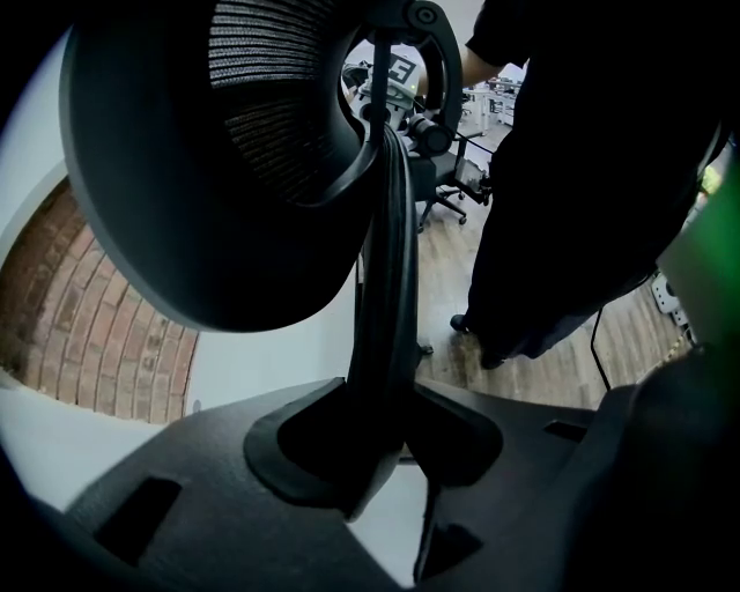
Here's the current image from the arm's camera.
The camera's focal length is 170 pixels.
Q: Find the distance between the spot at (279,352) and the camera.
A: Looks like 36.4 cm.
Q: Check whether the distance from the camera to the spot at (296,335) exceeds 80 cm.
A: no
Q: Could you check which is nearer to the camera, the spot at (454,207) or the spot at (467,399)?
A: That would be the spot at (467,399).
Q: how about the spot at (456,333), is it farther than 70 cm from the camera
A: yes
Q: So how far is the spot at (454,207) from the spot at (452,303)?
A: The distance is about 88.6 cm.
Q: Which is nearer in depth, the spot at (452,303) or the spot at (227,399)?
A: The nearer one is the spot at (227,399).
